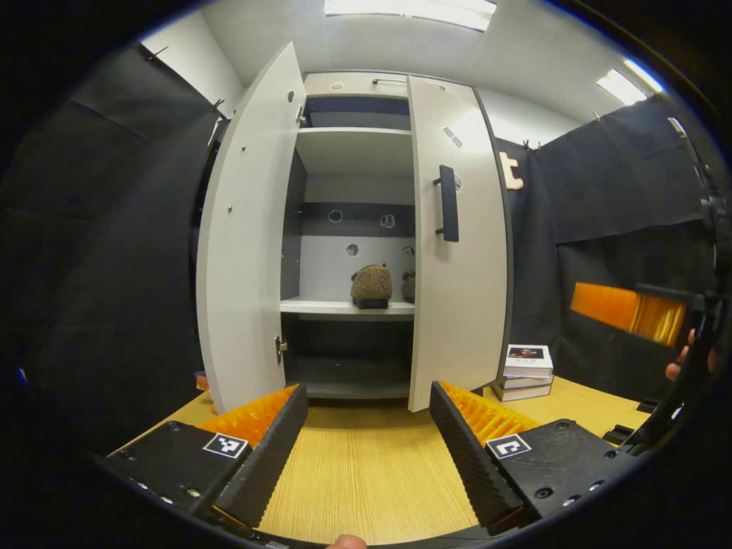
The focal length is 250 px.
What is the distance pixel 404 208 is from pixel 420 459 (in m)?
0.754

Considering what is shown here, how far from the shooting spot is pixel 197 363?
32.73 inches

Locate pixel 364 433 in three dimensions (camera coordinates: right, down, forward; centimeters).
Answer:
(-0.8, 39.8, 44.7)

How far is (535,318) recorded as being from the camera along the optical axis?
1.034 meters

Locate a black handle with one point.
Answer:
(448, 203)

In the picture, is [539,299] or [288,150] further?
[539,299]

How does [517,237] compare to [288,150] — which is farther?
[517,237]

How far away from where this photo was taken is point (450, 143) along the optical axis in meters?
0.404

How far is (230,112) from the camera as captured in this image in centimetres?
97.1

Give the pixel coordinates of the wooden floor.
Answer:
[363, 477]

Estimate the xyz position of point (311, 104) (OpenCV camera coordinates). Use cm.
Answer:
(-15.9, -53.9, 53.3)

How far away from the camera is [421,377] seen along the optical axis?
349 millimetres

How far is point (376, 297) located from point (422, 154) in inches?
11.76

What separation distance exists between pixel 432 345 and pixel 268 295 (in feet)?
0.998

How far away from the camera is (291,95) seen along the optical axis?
39.3cm

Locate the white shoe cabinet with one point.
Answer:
[355,83]

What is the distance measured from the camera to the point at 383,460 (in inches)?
13.53

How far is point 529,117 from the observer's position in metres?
1.160

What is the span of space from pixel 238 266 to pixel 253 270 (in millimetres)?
55

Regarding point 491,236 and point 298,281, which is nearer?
point 491,236
